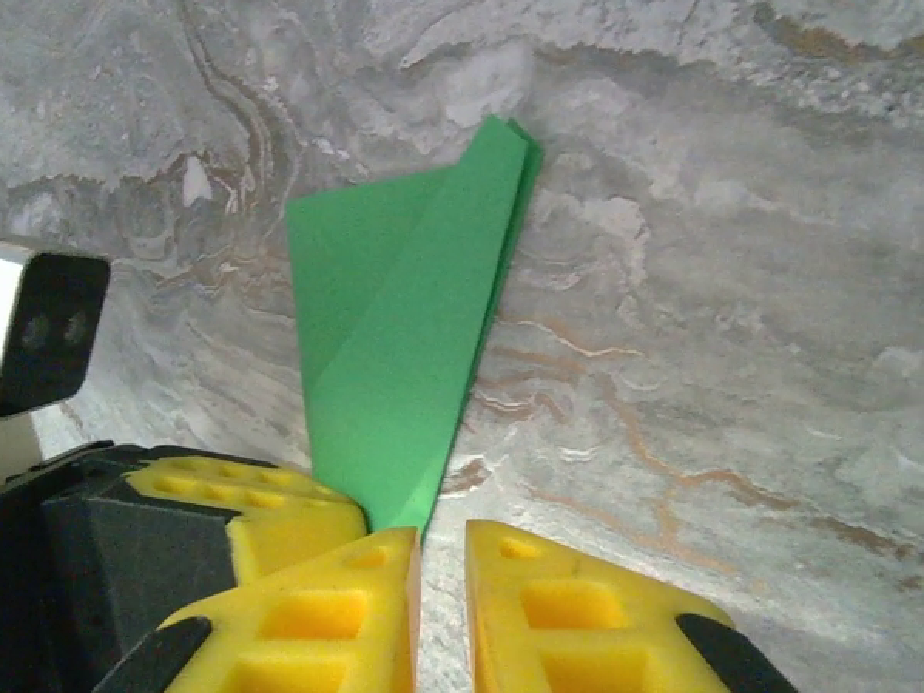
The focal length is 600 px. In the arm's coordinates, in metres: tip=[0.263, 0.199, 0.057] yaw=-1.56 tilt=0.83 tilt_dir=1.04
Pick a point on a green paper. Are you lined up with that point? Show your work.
Green paper: pixel (398, 261)
Spot straight below the gripper: (585, 485)
Gap right in the picture ≈ -0.051 m
Gap up in the picture ≈ 0.049 m
Picture right, in the arm's axes = (cos(yaw), sin(yaw)) = (cos(-1.56), sin(-1.56)) = (0.011, -1.000)
Picture up, in the arm's axes = (-sin(yaw), cos(yaw)) = (1.000, 0.011)
Move = gap right × picture right + gap up × picture up = -0.051 × (0.011, -1.000) + 0.049 × (1.000, 0.011) = (0.048, 0.052) m
New position = tip + move = (0.263, 0.199) + (0.048, 0.052) = (0.311, 0.251) m
Length of the move = √(0.048² + 0.052²) = 0.071 m
Lined up (within 0.02 m)? 0.071 ≥ 0.02, so no
